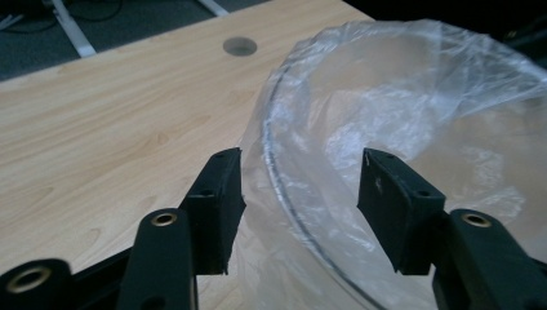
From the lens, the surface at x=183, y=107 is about 326 millimetres away.
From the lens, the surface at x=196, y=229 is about 73 millimetres away.
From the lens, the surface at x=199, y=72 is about 365 millimetres away.
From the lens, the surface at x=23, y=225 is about 231 millimetres away.
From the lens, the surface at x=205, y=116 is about 321 millimetres away.
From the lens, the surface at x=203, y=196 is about 71 millimetres away.
